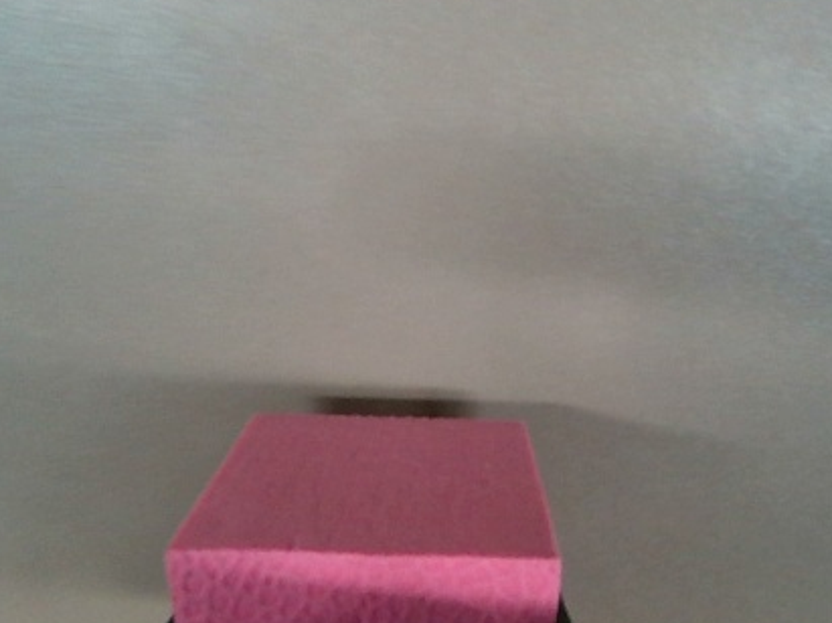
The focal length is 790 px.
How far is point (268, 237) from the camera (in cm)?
18.5
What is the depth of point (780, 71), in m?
0.173
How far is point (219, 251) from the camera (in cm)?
18.7
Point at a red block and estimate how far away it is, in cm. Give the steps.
Pixel: (365, 563)
Opposite edges: (175, 612), (555, 612)
Size in pixels = 555 - 175 = 380 px
Actual size ≈ 5.8 cm
Distance from the camera = focal length × actual size / size in pixels = 790 × 5.8 / 380 = 12.1 cm
